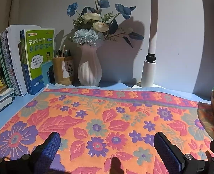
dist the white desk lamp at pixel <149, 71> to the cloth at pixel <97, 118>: 25.0 cm
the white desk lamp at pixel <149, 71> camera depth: 37.1 cm
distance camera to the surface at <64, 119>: 23.1 cm
